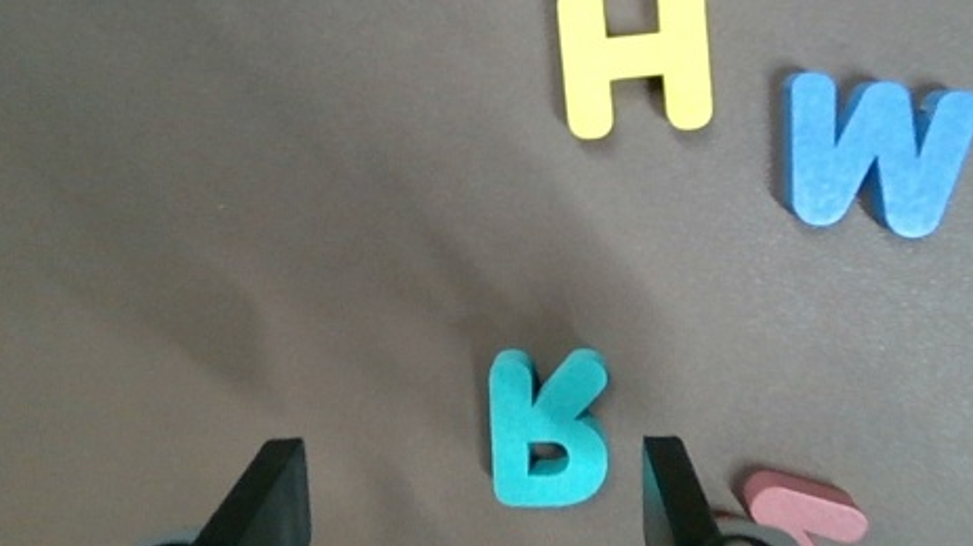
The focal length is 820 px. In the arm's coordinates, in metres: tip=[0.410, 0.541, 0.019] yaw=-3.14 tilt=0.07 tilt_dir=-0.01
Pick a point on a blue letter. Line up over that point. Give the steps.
Blue letter: pixel (913, 156)
Spot straight below the gripper: (481, 437)
Error right in the picture ~ 0.090 m
Error up in the picture ~ 0.061 m
Picture right, in the arm's axes = (cos(yaw), sin(yaw)) = (cos(-3.14), sin(-3.14)) = (-1.000, -0.002)
Picture up, in the arm's axes = (-sin(yaw), cos(yaw)) = (0.002, -1.000)
Move = error right * picture right + error up * picture up = 0.090 * (-1.000, -0.002) + 0.061 * (0.002, -1.000) = (-0.090, -0.061) m
New position = tip + move = (0.410, 0.541) + (-0.090, -0.061) = (0.320, 0.480) m
Length of the move = sqrt((-0.090)**2 + (-0.061)**2) = 0.109 m
Lined up to begin with (within 0.02 m)? 0.109 >= 0.02, so no
